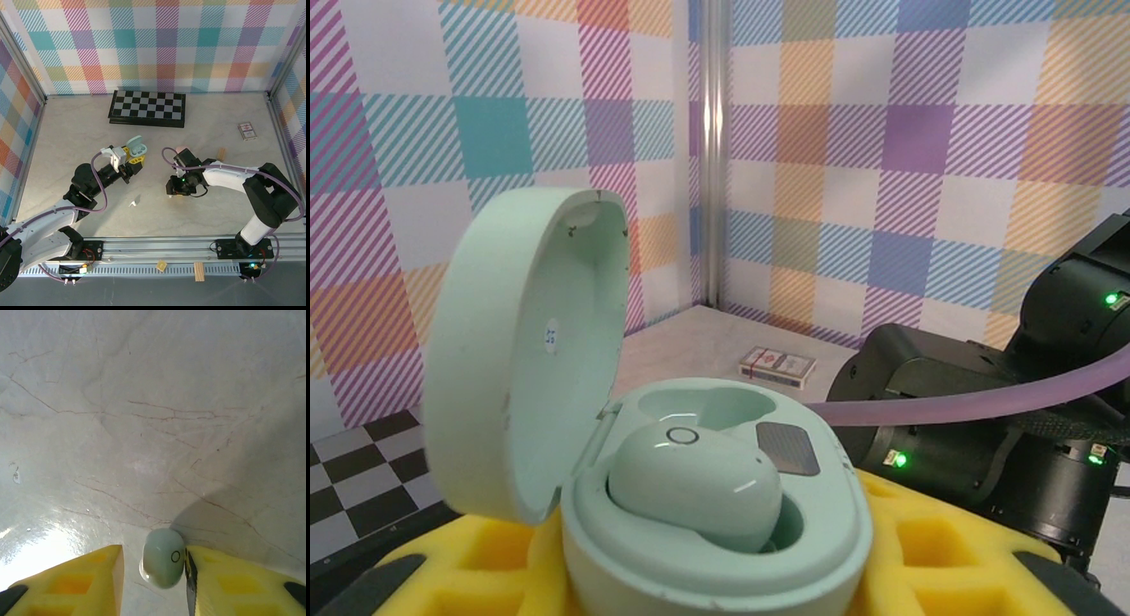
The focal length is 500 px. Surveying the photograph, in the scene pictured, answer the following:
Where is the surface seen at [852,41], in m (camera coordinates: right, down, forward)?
(0.197, -0.376, 0.702)

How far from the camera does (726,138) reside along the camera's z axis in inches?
34.30

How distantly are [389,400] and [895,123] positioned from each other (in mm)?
727

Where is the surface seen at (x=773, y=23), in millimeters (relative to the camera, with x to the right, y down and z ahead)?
(92, -437, 764)

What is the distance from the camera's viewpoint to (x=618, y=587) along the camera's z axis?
4.9 centimetres

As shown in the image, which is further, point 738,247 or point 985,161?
point 738,247

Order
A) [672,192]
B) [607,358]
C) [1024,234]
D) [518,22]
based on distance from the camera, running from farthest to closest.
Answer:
[672,192] → [1024,234] → [518,22] → [607,358]

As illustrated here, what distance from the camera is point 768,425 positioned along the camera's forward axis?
0.269 ft

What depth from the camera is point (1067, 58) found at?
0.565 metres

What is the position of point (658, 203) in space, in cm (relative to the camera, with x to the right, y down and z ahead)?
(-9.0, -17.4, 82.6)

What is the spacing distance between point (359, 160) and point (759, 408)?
551 millimetres

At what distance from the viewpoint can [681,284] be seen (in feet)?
3.007

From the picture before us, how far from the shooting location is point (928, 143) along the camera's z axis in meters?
0.678

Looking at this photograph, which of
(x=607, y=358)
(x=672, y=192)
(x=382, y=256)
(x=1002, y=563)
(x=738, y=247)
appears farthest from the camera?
(x=738, y=247)

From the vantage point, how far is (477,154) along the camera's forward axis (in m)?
0.573

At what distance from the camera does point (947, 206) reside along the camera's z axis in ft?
2.254

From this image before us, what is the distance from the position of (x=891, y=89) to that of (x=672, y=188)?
36.6 centimetres

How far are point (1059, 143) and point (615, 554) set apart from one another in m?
0.720

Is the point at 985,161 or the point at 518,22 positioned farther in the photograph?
the point at 985,161

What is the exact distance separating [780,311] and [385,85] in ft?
2.126

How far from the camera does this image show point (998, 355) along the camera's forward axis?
0.738ft

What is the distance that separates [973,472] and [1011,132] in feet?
1.874

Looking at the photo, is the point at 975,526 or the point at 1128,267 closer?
the point at 975,526
